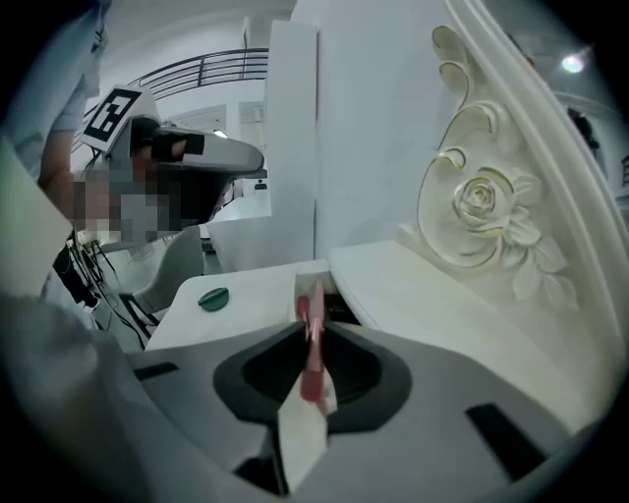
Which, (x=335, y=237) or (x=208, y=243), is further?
(x=208, y=243)

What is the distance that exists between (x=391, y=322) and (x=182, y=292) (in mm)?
349

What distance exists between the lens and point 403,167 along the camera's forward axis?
0.781 ft

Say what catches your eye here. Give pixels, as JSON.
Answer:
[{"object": "drawer", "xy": [307, 267]}]

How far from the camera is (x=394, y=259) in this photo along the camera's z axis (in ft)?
0.59

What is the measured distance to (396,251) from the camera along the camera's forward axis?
0.20 metres

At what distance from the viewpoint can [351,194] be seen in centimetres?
43.7

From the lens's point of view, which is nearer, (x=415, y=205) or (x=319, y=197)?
(x=415, y=205)

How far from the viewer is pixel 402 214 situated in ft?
0.87

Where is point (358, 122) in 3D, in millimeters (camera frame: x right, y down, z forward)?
(123, -355, 330)

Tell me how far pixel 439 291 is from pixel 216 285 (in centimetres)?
35.2

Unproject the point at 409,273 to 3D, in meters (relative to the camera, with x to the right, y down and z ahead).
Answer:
(0.111, 0.029, 0.154)

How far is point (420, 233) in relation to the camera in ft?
0.57

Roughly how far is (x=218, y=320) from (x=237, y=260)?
2.212 ft

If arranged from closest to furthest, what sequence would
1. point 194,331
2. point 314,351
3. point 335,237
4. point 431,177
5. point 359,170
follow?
point 314,351
point 431,177
point 194,331
point 359,170
point 335,237

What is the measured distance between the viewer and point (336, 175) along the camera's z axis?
0.51 m

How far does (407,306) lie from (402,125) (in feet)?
1.04

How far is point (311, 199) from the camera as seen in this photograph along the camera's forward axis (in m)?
0.76
